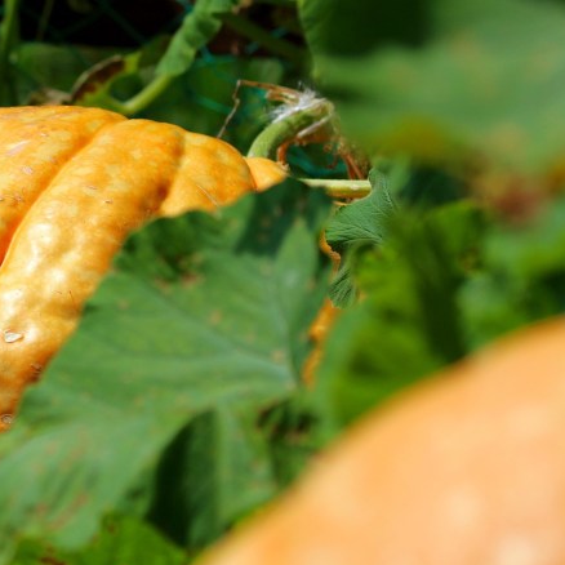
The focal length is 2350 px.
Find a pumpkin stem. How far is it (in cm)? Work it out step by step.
Location: (292, 127)
Opposite edges: (250, 155), (328, 99)
Apparent size = √((328 − 250)² + (155 − 99)²) = 96 px
True size ≈ 6.1 cm
Depth = focal length × true size / apparent size = 2350 × 6.1 / 96 = 149.3 cm
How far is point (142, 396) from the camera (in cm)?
87.5
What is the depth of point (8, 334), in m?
1.27
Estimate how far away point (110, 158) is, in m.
1.37
